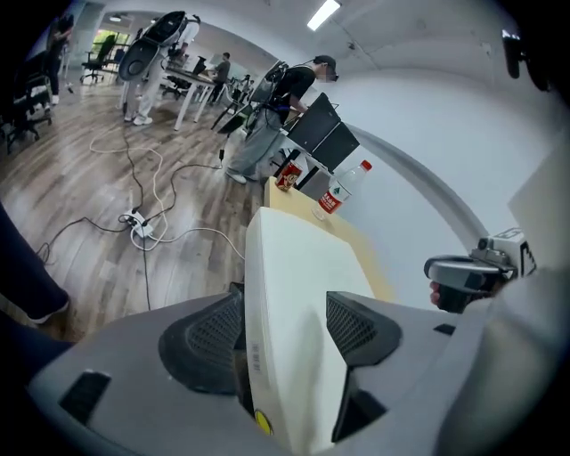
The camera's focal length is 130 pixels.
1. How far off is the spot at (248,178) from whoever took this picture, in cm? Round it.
It's roughly 170 cm from the lens.
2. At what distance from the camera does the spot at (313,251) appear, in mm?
Looks like 190 mm.
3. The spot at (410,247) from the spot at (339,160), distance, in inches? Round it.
I'd say 44 in.
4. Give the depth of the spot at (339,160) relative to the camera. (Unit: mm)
I'd say 1368 mm.
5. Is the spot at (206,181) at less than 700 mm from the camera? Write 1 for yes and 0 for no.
0
